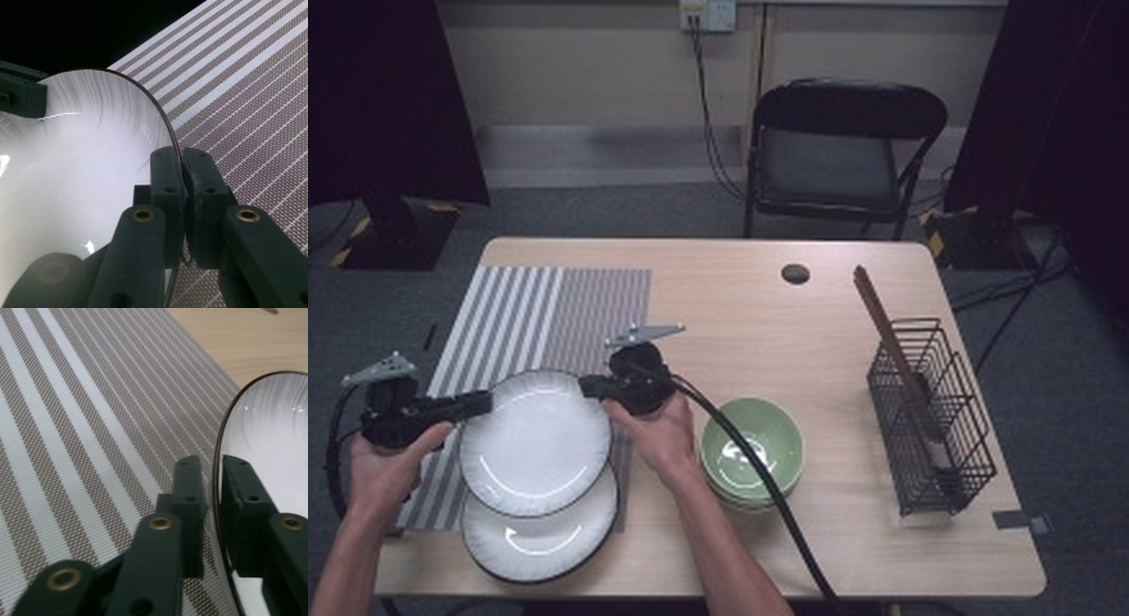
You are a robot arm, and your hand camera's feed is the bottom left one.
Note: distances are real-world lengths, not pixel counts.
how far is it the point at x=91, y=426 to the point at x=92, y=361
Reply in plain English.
I get 8.2 cm.

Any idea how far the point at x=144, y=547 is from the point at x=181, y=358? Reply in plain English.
The distance is about 27.7 cm.

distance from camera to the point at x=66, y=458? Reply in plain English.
About 19.1 cm from the camera.

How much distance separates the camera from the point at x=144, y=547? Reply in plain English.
The camera is 6.2 cm from the point at x=144, y=547.

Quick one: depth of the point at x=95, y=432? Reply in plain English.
Looks like 21.1 cm.

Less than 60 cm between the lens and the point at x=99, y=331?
Yes.

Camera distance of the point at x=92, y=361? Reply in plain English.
Its depth is about 26.1 cm.

